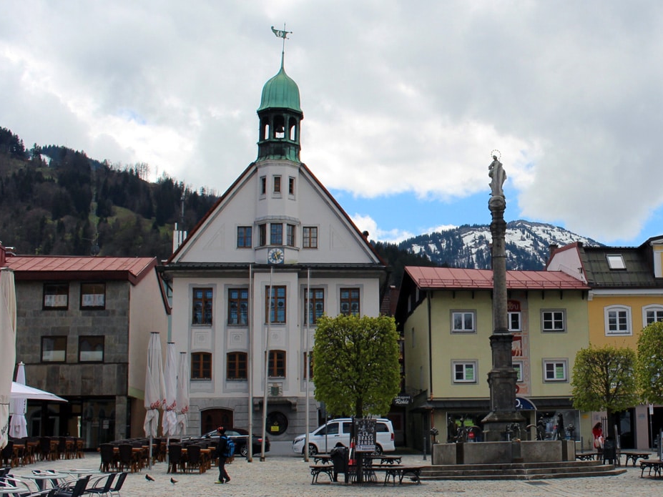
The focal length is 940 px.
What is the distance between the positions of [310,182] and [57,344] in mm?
15676

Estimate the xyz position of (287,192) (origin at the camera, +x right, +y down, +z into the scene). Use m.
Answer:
(-2.39, -3.05, 50.63)

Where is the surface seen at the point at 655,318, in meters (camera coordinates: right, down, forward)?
(17.82, 3.86, 50.84)

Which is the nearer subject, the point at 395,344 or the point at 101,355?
the point at 395,344

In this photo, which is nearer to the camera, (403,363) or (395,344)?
(395,344)

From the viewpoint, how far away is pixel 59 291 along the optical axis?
48936mm

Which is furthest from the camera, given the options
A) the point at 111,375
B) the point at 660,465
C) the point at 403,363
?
the point at 403,363

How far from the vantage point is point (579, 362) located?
142 ft

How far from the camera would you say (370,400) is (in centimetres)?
3956

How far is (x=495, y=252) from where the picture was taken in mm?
31121

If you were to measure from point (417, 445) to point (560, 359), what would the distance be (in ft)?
30.5

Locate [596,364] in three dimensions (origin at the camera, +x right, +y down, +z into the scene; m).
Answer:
(12.18, 5.32, 42.55)

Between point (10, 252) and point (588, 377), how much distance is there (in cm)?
3308

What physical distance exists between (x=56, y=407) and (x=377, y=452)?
21.2 m

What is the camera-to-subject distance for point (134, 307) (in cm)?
4992

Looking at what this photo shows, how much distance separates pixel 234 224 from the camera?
50840 millimetres

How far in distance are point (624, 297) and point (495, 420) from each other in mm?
23936

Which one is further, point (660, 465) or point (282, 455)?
point (282, 455)

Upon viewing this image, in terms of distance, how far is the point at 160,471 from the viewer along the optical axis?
1194 inches

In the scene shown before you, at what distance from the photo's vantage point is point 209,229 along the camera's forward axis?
50.6m

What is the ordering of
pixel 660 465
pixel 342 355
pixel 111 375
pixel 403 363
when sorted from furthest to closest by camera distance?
pixel 403 363
pixel 111 375
pixel 342 355
pixel 660 465

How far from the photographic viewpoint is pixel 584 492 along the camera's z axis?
21.7 meters

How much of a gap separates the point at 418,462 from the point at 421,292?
18621 mm
